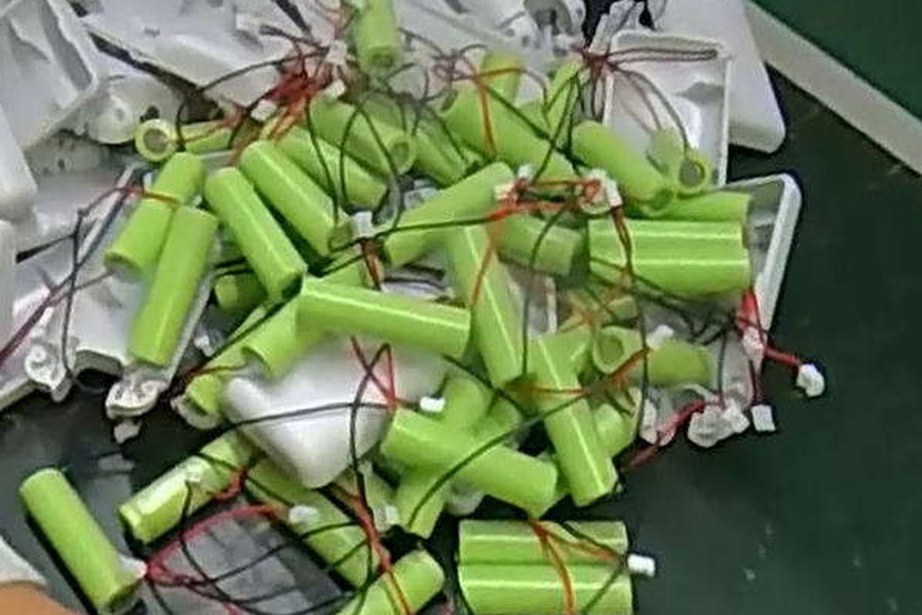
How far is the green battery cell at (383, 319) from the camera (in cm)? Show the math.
Edges: (295, 303), (470, 334)
Physical span ≈ 5.1 cm
Apparent span = sqrt((470 - 295)^2 + (334 - 303)^2) = 178 px
Focal length ≈ 1200 px
Distance = focal length * physical span / apparent span = 1200 * 5.1 / 178 = 34.4 cm
